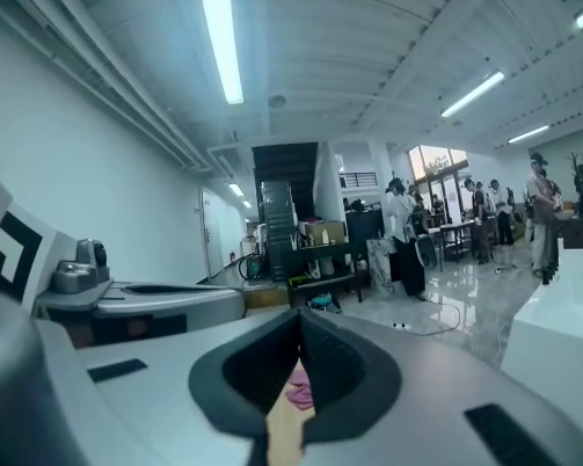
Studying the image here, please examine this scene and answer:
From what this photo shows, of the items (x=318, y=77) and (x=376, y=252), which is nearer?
(x=318, y=77)

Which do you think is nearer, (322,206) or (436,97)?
(436,97)

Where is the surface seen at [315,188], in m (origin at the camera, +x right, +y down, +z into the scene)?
(0.584, -1.076, 4.091)

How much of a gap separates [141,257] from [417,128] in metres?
5.092

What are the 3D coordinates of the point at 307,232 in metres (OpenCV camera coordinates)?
(0.272, -0.009, 2.916)

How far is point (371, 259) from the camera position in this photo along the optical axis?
2.581 metres

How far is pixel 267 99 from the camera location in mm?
1759

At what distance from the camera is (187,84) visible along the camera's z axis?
1.431 meters

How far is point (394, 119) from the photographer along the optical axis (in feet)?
8.281

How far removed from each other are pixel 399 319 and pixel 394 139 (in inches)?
123.98

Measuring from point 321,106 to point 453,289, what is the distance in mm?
3232

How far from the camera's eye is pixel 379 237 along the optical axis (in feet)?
8.660

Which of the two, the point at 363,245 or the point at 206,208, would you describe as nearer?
the point at 363,245

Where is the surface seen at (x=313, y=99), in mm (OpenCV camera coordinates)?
(295, -1866, 2051)

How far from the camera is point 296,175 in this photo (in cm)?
364.3

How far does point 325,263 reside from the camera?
9.274 ft

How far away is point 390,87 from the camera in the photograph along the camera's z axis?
1.653m

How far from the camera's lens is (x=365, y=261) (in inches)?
109.53

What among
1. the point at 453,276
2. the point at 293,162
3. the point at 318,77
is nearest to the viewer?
the point at 318,77

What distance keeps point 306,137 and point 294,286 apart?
92.20 inches

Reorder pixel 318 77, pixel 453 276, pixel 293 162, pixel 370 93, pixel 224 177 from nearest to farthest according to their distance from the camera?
pixel 318 77, pixel 370 93, pixel 453 276, pixel 293 162, pixel 224 177

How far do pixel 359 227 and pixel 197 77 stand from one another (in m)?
3.201

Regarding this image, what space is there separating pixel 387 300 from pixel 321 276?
38.80 inches
